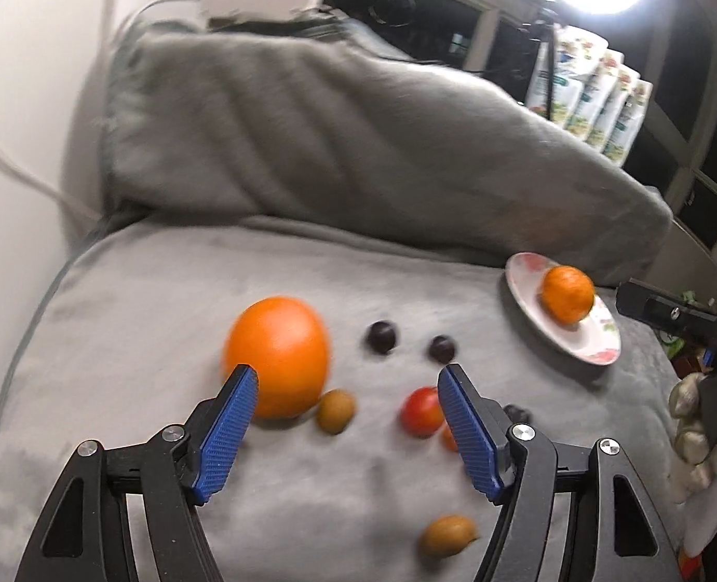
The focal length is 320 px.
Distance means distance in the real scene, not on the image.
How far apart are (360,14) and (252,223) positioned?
1.516 meters

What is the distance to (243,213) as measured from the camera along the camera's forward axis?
0.302 m

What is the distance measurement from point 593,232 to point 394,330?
349 millimetres

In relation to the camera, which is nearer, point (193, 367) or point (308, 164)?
point (193, 367)

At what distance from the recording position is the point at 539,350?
0.286 metres

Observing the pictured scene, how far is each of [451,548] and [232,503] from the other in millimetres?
119

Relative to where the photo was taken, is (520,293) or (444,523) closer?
(444,523)

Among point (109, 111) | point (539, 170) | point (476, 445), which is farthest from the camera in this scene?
point (539, 170)

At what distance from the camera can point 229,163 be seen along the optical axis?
266 mm

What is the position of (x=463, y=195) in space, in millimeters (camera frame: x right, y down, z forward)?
(106, -96, 299)

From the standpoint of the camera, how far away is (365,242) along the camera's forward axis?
337 millimetres

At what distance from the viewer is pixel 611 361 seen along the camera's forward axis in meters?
0.254

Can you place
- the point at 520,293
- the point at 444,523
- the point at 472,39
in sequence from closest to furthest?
1. the point at 444,523
2. the point at 520,293
3. the point at 472,39

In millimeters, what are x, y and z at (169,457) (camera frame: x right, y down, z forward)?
(-46, 42, 61)

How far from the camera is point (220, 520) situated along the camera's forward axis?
0.406 ft

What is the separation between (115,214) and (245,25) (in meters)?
0.234

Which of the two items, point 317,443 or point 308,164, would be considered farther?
point 308,164

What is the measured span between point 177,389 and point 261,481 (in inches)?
3.11

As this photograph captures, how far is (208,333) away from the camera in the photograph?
0.691 ft

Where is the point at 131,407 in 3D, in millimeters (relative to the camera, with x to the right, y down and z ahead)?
(-140, 74, 152)

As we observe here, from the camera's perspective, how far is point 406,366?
236 millimetres

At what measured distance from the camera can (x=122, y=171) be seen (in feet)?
0.670

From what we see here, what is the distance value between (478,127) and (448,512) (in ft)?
1.004
